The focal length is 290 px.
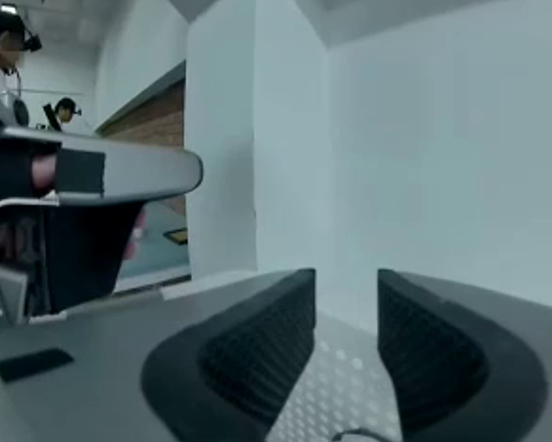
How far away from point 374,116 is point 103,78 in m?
3.943

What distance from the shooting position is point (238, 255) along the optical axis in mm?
618

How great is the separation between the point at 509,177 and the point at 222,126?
1.790 ft

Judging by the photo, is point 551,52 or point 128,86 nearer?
point 551,52

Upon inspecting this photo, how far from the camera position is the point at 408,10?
1.226 ft

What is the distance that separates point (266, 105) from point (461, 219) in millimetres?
396

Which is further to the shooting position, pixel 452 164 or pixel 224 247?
pixel 224 247

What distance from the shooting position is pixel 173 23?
102.9 centimetres

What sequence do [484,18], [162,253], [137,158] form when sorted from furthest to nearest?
1. [162,253]
2. [484,18]
3. [137,158]

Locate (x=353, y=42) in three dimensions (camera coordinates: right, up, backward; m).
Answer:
(0.148, 0.358, -0.486)

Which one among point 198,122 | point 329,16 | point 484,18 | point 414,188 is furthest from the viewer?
point 198,122

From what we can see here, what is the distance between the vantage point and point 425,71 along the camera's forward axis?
15.20 inches

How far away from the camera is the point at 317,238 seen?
0.624 m

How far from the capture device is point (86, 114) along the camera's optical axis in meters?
4.303

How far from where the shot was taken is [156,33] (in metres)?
1.246

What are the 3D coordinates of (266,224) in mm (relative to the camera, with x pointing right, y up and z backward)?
(-18, -7, -546)

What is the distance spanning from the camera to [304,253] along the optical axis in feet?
2.000

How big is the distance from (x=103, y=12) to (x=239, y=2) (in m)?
4.221

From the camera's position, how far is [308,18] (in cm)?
50.1

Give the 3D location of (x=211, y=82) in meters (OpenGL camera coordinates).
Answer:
(-0.161, 0.308, -0.616)

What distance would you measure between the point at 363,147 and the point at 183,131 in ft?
3.518

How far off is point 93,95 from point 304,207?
5.144 metres
